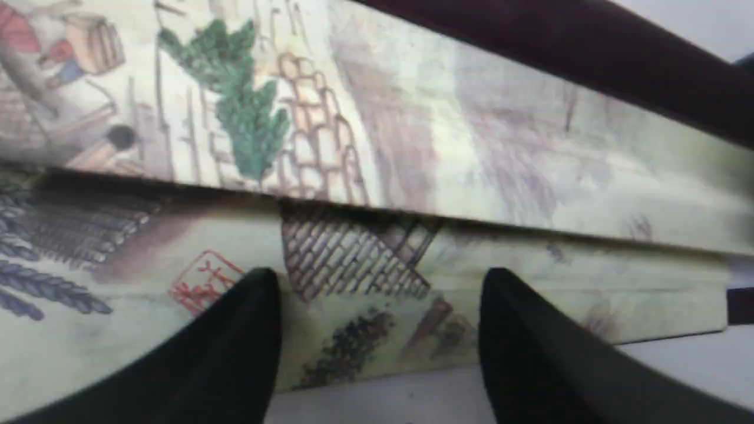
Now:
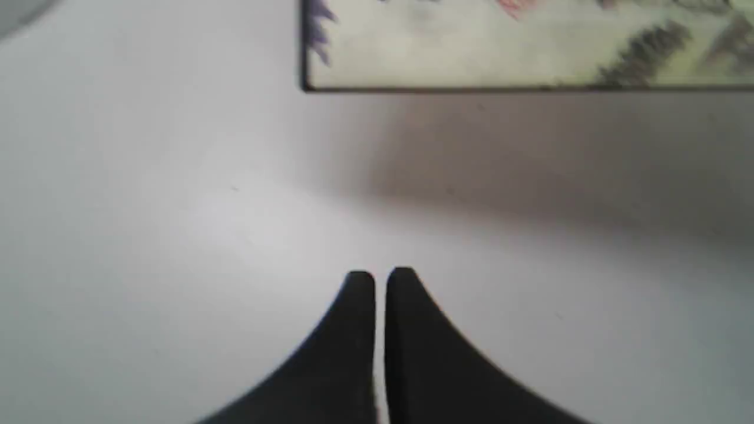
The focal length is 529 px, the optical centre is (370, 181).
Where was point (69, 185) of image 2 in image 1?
out of view
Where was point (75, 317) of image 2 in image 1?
out of view
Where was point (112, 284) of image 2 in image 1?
out of view
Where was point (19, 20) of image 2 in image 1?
out of view
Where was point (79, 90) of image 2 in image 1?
out of view
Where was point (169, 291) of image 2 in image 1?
out of view
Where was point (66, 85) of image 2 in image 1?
out of view
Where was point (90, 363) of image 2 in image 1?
out of view
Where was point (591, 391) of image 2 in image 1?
out of view
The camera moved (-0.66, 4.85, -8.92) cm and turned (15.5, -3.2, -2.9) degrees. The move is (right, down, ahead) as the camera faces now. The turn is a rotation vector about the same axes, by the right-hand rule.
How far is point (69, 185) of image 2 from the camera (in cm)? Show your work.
Match in image 1: out of view, so can't triangulate
Depth ~ 20.2 cm
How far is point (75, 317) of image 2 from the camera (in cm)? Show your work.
Match in image 1: out of view, so can't triangulate
Depth ~ 18.6 cm
